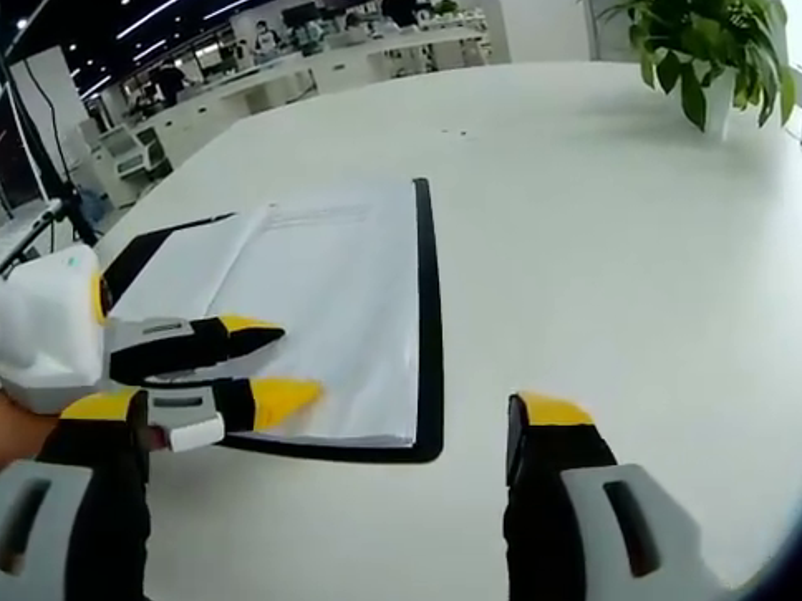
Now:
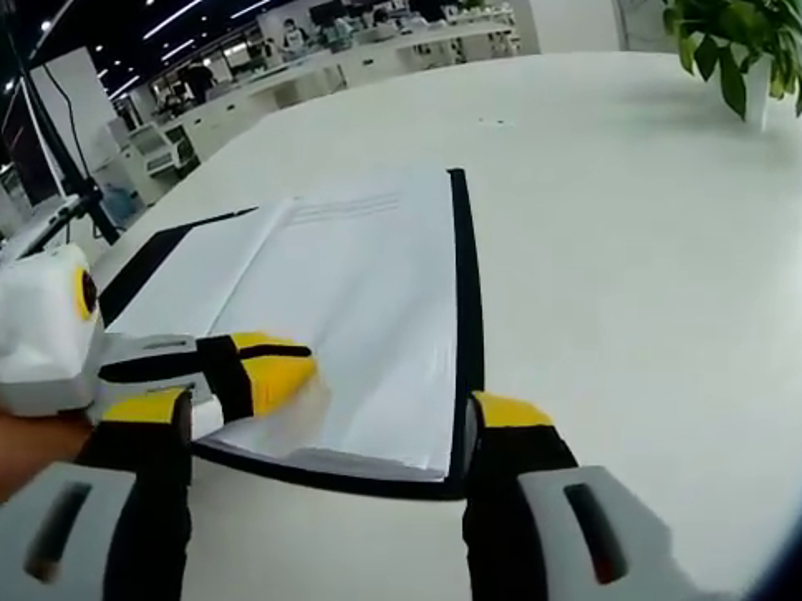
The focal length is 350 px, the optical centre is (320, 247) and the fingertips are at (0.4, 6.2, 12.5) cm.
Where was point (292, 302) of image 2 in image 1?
[272, 303]
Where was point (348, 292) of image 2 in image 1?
[323, 294]
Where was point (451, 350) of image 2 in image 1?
[415, 339]
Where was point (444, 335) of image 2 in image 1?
[409, 328]
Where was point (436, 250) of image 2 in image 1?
[401, 256]
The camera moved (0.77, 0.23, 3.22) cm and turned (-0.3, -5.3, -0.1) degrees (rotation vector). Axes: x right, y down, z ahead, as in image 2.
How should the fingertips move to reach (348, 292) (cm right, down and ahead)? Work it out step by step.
Match in image 1: (323, 294)
Lens distortion: small
Corrected for the turn = (323, 294) rotated by (0.3, 5.3, 0.1) degrees = (355, 292)
Shift in x = 355 − 348 = 7 px, too small to triangulate
Estimated depth ≈ 24.9 cm
Right of the camera = (x − centre x) × depth ÷ focal length = (348 − 320) × 24.9 ÷ 350 = 2.0 cm
Down from the camera = (y − centre y) × depth ÷ focal length = (292 − 247) × 24.9 ÷ 350 = 3.2 cm
Offset = (right, down, depth) − fingertips = (2.0, 3.2, 24.9) − (0.4, 6.2, 12.5) = (1.6, -3.0, 12.4) cm
Is that point where the fingertips would close? no
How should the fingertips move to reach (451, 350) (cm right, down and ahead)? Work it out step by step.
Match in image 1: (415, 339)
Lens distortion: too large to triangulate
Estimated depth ≈ 17.9 cm
Right of the camera ≈ 7.3 cm
Down from the camera ≈ 5.7 cm
Offset = (right, down, depth) − fingertips = (7.3, 5.7, 17.9) − (0.4, 6.2, 12.5) = (6.9, -0.5, 5.4) cm
Is that point where the fingertips would close? no
